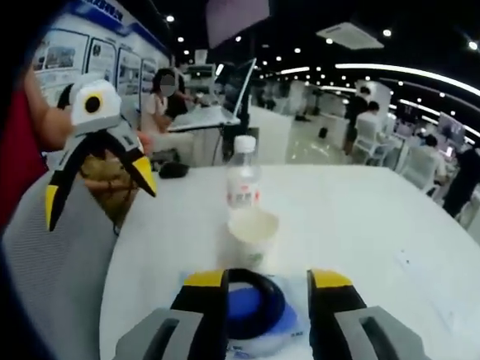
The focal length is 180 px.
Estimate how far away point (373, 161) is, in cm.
251.7
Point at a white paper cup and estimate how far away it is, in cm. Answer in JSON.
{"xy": [253, 227], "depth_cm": 24.0}
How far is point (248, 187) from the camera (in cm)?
28.1
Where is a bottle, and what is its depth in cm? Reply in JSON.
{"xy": [244, 172], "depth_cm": 27.3}
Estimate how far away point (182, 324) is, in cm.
4.8
